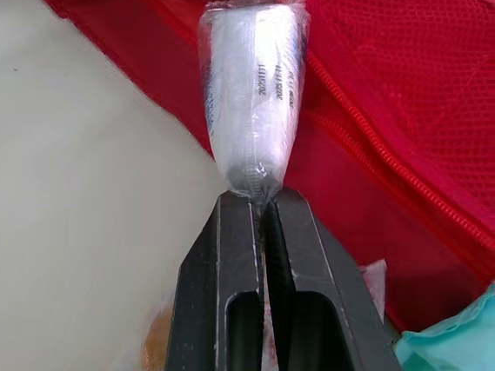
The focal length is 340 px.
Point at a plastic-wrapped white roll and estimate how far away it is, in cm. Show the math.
Position in the image: (252, 43)
Edge pixels: (205, 93), (300, 99)
Span in pixels = sqrt((300 - 205)**2 + (99 - 93)**2) = 95 px
Actual span ~ 2.7 cm
Depth = focal length * actual span / span in pixels = 340 * 2.7 / 95 = 9.7 cm
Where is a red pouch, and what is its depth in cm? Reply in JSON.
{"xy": [393, 158], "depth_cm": 10.7}
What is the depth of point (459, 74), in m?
0.132
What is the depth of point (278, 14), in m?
0.100
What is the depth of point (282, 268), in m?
0.064
